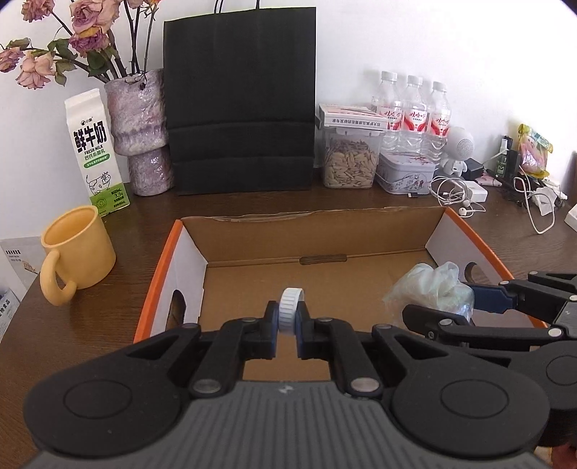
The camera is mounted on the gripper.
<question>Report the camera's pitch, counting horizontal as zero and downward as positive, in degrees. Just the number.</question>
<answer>36</answer>
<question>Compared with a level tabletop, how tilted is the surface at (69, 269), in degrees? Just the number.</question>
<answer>85</answer>
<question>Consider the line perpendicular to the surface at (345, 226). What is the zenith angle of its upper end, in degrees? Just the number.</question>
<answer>90</answer>
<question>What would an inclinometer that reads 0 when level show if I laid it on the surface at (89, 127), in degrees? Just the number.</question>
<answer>88</answer>
